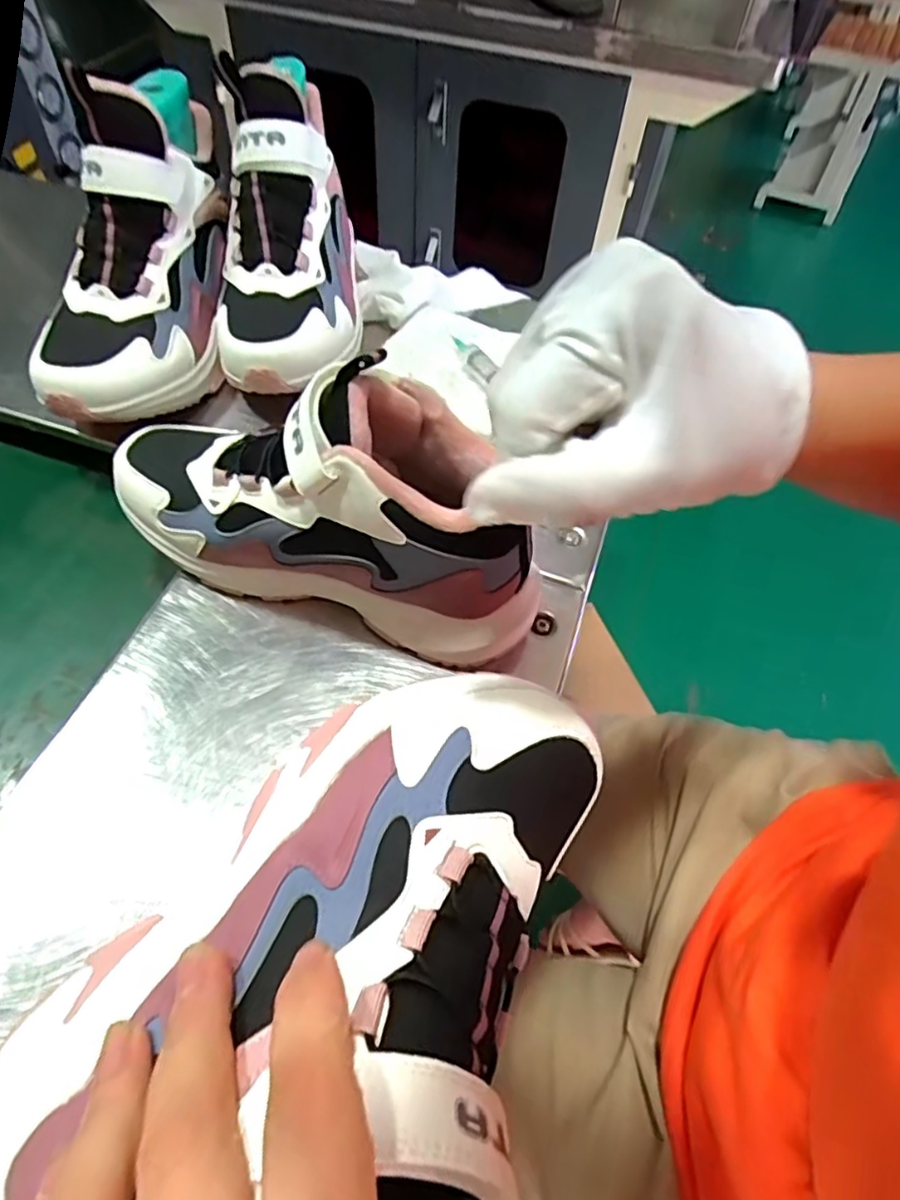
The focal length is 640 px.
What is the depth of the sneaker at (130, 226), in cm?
42.5
